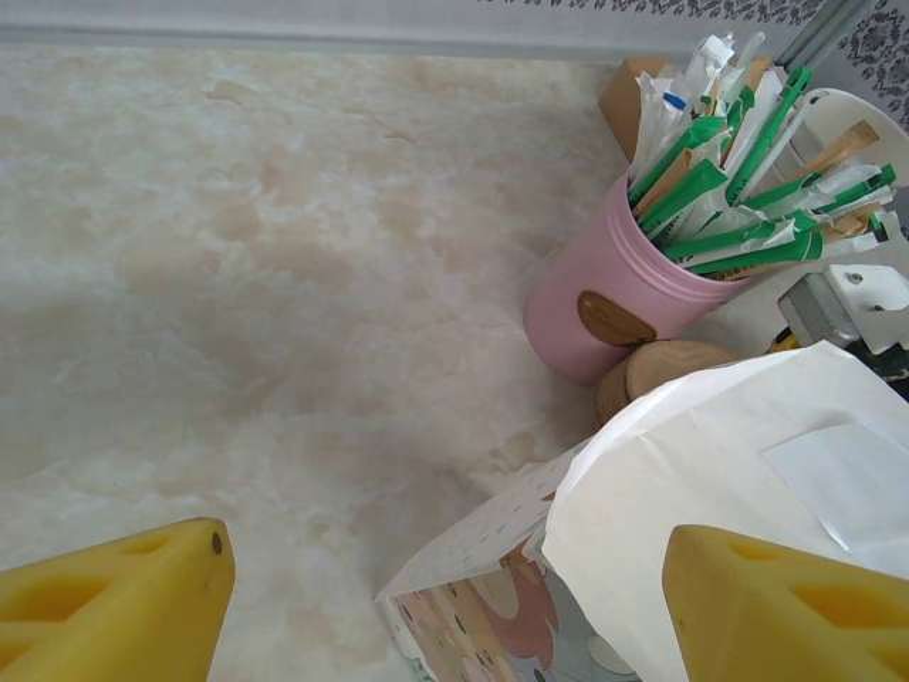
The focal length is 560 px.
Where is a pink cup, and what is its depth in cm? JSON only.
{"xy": [614, 294], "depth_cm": 35.9}
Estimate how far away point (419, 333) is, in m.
0.433
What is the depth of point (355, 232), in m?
0.460
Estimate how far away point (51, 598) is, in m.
0.071
